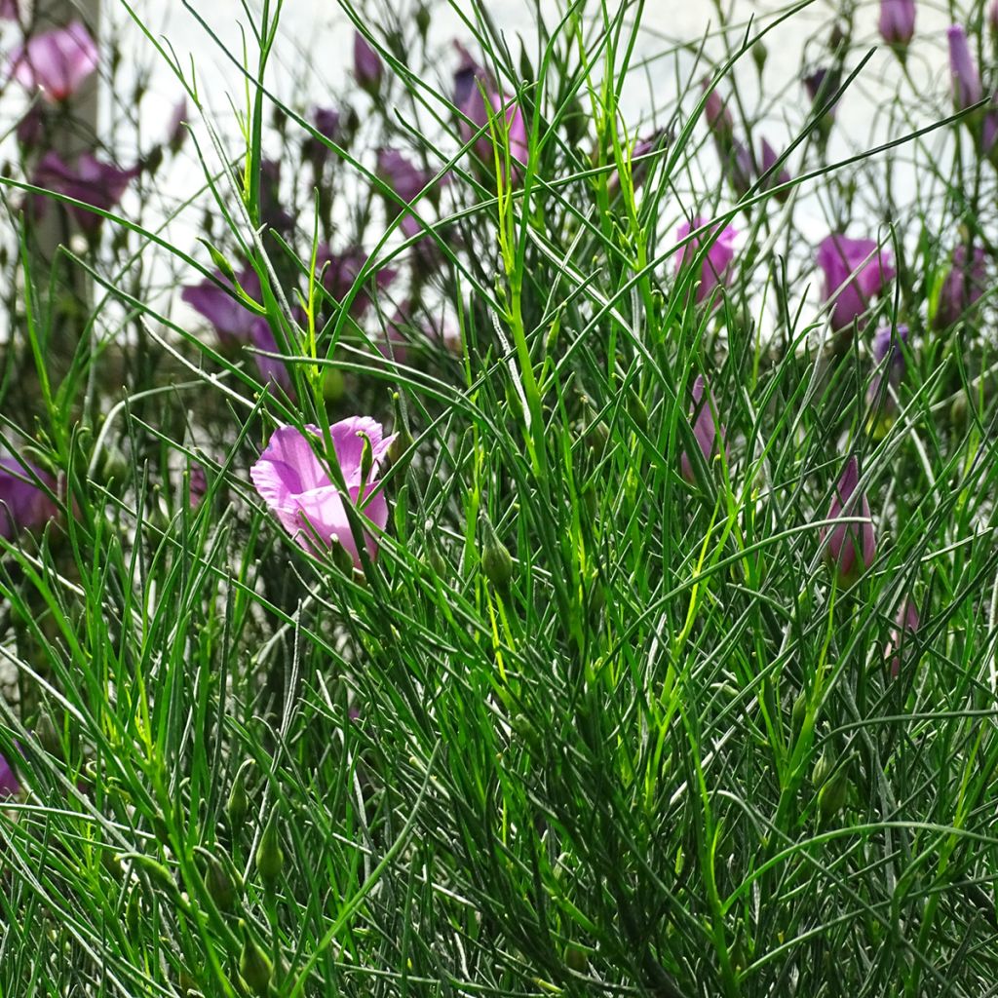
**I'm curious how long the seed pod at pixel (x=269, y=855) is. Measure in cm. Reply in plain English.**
Around 2.4 centimeters, longest side.

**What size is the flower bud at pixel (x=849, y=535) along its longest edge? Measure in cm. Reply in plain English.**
I'd guess 4.3 centimeters.

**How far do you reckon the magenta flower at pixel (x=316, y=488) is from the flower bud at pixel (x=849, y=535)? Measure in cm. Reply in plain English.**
Looks like 18.7 centimeters.

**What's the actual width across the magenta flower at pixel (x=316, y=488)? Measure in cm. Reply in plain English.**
About 4.0 centimeters across.

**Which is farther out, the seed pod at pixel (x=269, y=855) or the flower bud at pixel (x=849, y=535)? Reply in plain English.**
the flower bud

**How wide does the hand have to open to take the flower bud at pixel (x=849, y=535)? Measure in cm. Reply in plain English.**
About 1.7 centimeters.

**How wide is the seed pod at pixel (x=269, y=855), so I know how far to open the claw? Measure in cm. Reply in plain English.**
0.8 centimeters

